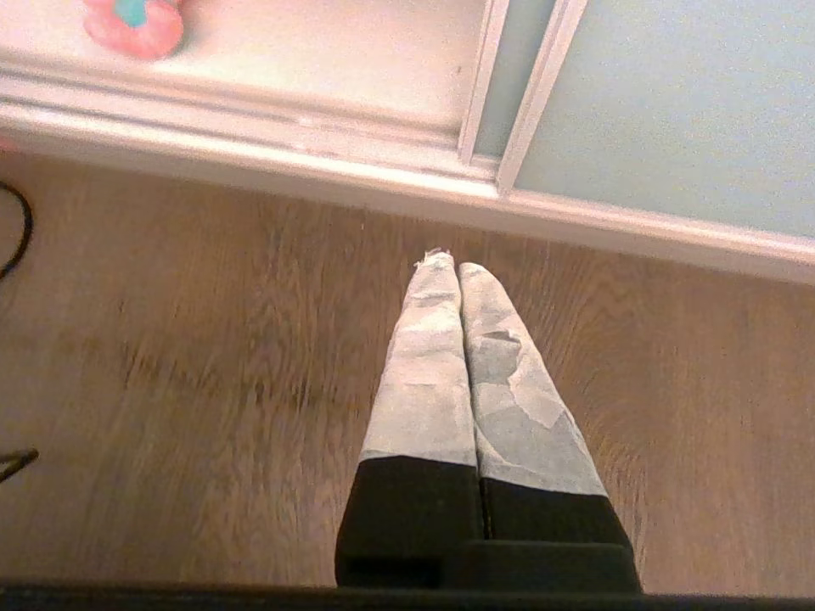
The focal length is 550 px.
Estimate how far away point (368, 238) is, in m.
0.727
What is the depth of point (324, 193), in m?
0.728
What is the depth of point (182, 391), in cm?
65.2
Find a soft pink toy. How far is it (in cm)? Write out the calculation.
Pixel: (134, 26)
Edge pixels: (86, 29), (182, 29)
Apparent size = 182 - 86 = 96 px
Physical size ≈ 10.8 cm
Depth = focal length · physical size / apparent size = 550 · 10.8 / 96 = 61.9 cm
